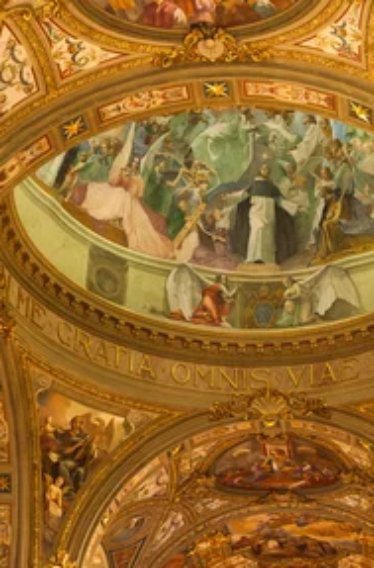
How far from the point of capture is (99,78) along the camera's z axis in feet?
52.4

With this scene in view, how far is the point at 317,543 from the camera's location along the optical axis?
32.4 meters

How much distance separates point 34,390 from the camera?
22.5 metres

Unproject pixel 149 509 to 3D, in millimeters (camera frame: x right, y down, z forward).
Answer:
(-804, 4800, 27053)

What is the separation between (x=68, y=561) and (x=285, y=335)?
6083mm

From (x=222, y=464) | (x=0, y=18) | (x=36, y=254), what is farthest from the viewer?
(x=222, y=464)

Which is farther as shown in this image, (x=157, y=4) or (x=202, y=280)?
(x=202, y=280)

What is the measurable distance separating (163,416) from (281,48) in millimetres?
10549

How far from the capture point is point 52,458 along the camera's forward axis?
76.5 ft

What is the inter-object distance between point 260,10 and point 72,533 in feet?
38.4

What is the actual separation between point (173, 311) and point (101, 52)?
9.83m

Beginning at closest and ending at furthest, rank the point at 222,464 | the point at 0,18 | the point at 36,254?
the point at 0,18
the point at 36,254
the point at 222,464

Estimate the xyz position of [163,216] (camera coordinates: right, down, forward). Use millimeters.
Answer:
(-459, -1308, 25117)

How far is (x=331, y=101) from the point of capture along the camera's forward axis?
16.1m

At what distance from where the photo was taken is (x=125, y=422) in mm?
24230

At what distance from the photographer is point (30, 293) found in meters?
22.3

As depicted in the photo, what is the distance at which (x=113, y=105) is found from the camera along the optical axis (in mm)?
16449

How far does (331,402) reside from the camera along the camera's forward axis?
2443cm

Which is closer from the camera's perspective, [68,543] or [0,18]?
[0,18]

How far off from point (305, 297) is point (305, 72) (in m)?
9.98

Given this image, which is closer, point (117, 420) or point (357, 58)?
point (357, 58)

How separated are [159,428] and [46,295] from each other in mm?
3739

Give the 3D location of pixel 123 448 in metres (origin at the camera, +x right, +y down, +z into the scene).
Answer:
(-1.21, 3.13, 24.28)
